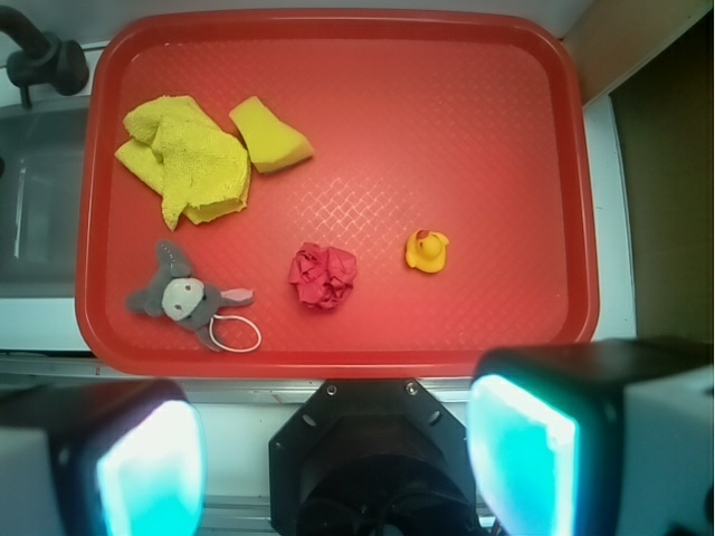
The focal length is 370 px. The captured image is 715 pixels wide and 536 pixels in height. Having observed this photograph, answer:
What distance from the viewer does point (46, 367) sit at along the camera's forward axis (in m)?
0.287

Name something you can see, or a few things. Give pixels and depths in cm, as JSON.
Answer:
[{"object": "crumpled mustard-yellow terry cloth", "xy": [186, 163], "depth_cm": 26.5}, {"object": "red plastic tray", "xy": [491, 134], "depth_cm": 30.3}, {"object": "firm yellow sponge block", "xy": [272, 136], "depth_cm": 26.8}]

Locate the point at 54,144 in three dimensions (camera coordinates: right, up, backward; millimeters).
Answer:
(-253, 114, -305)

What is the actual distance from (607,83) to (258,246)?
0.319 m

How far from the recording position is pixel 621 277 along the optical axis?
1.012ft

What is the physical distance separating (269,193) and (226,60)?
0.410 ft

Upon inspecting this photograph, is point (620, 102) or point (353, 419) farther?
point (620, 102)

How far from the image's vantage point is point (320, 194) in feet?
0.964

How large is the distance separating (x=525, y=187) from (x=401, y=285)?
0.439 ft

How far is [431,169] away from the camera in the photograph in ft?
0.979

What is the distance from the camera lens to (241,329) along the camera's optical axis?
28.0cm

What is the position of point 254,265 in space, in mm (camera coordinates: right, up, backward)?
(-67, 6, -287)

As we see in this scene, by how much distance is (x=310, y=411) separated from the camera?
0.264 meters

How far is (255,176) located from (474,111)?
7.51 inches

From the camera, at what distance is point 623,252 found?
12.23 inches

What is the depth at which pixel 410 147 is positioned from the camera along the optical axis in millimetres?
300
